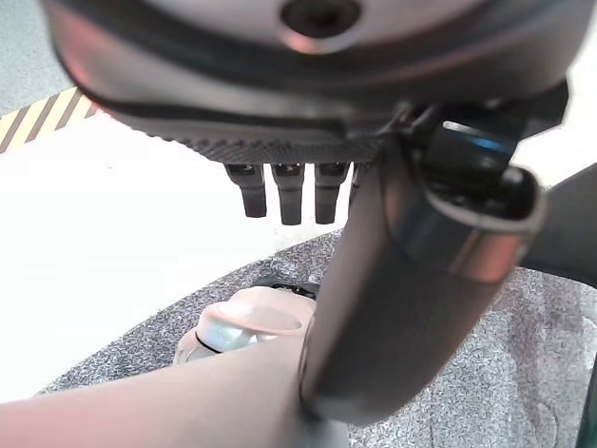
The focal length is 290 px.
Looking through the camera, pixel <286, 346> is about 15.4 centimeters away.
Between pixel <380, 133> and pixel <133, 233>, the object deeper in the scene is pixel <133, 233>.
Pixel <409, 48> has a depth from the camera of 4.9 centimeters.
